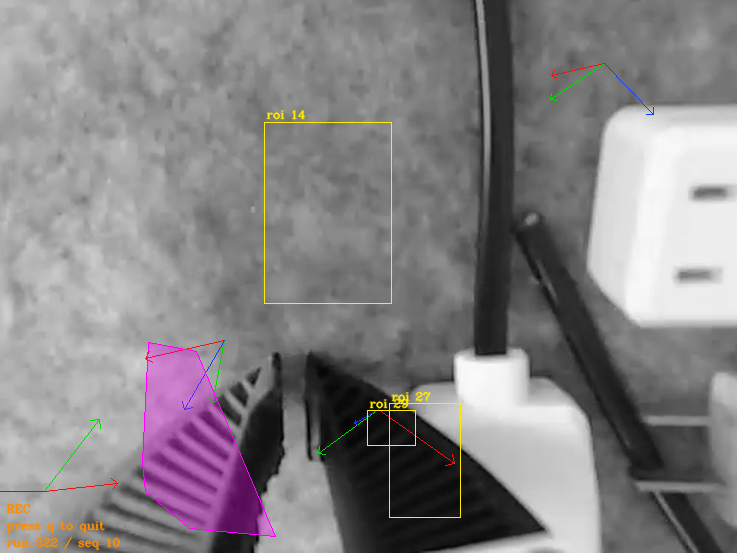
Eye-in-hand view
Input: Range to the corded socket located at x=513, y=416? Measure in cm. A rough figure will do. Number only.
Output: 11
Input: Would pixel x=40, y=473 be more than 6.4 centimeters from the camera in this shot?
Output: Yes.
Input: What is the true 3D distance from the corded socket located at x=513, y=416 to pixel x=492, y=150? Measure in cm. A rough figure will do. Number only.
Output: 4
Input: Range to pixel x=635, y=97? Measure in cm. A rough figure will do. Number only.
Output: 11
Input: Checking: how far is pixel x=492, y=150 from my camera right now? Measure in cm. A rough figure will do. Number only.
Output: 10
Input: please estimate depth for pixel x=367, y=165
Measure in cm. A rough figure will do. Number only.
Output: 11
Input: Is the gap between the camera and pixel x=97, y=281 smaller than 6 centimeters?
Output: No.
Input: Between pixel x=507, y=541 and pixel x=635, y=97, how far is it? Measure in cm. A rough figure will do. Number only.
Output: 7
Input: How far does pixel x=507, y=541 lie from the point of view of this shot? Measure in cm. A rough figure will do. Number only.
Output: 8
